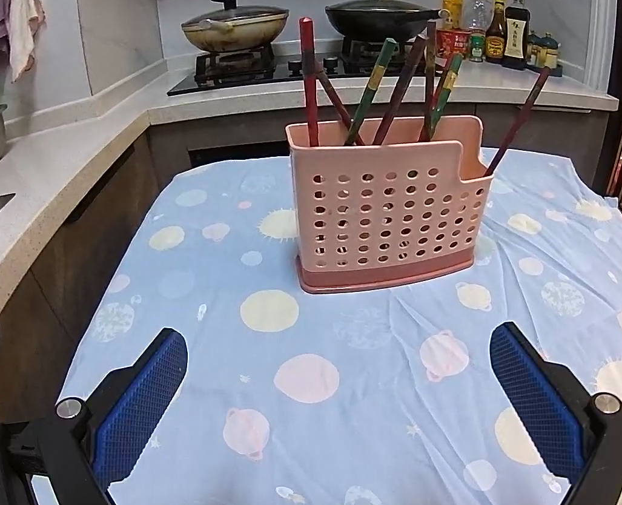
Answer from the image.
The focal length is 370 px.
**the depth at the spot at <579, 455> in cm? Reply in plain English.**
The camera is 5.4 centimetres from the spot at <579, 455>.

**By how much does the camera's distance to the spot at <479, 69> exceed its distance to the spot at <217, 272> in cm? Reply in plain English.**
By about 57.6 centimetres.

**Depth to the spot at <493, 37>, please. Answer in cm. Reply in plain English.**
Approximately 101.1 centimetres.

